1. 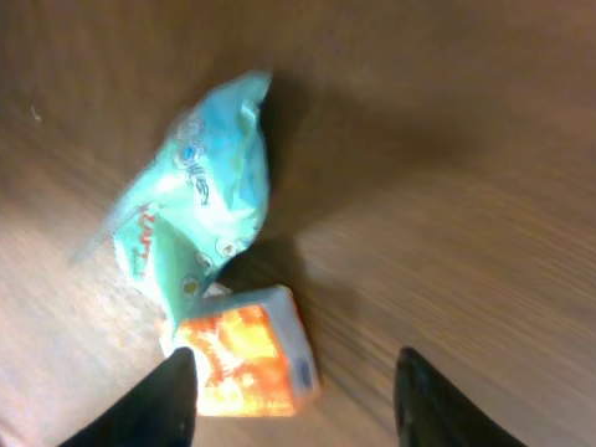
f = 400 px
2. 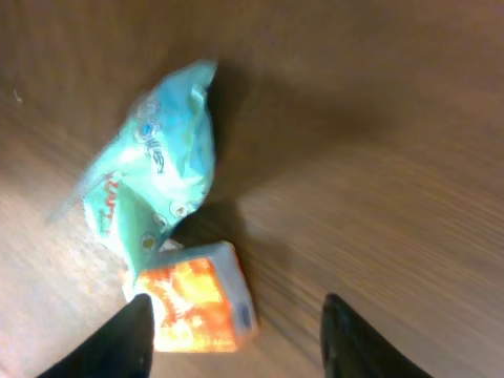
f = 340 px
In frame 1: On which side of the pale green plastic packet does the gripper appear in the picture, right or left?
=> right
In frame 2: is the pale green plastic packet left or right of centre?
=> left
